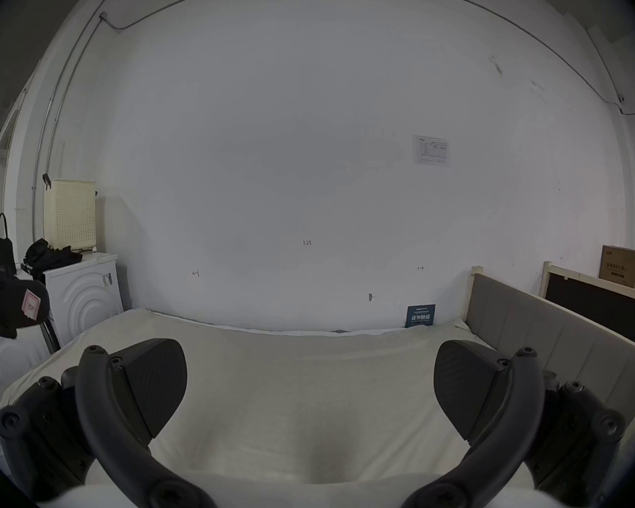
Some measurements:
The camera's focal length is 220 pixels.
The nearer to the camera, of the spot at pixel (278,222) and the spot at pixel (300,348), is the spot at pixel (300,348).
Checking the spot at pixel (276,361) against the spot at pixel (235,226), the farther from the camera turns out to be the spot at pixel (235,226).
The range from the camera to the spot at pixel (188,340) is 88.6 centimeters.
